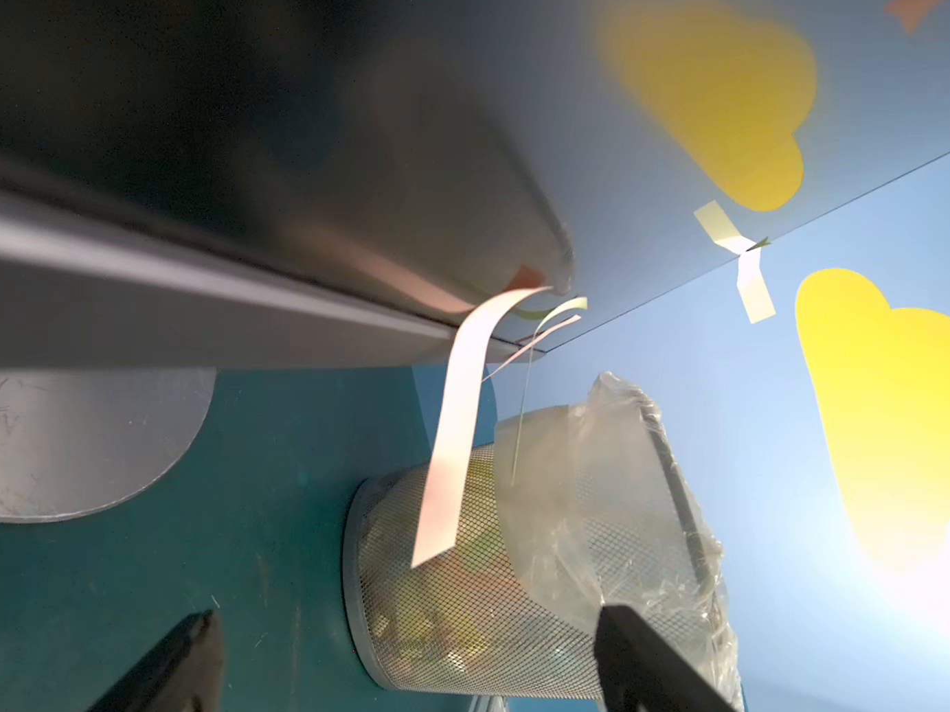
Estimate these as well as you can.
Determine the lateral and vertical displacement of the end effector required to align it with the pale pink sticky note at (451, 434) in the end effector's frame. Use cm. The offset is 0.9 centimetres right and 2.0 centimetres up.
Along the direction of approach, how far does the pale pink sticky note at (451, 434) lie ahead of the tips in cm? Roughly 2.7 centimetres ahead of the tips.
